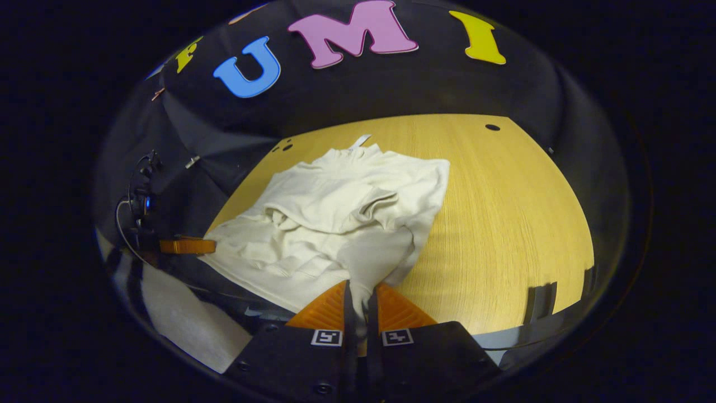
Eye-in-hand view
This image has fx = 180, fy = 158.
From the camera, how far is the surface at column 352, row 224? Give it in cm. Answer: 30.7
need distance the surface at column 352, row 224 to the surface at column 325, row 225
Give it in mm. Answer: 53
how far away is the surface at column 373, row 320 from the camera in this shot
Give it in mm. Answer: 81
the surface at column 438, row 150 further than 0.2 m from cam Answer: yes
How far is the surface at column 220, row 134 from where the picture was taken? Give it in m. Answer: 0.580
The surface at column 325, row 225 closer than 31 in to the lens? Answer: yes
